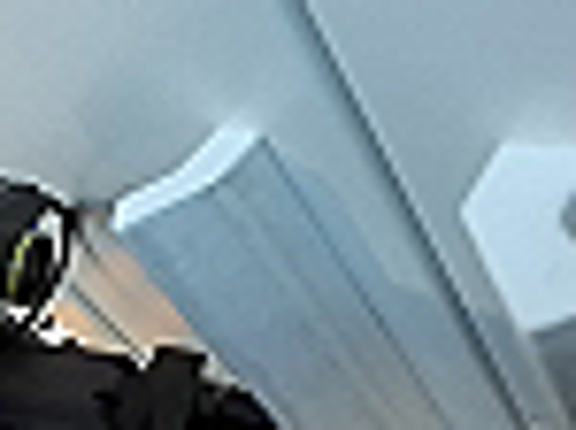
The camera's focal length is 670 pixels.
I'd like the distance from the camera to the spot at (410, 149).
11.1 cm
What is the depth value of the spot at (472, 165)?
10.4 cm
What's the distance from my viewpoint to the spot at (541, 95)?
8.5 cm
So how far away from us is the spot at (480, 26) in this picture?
8.4 cm
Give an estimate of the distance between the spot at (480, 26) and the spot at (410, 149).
3.0 cm
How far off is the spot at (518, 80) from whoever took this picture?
8.6 cm
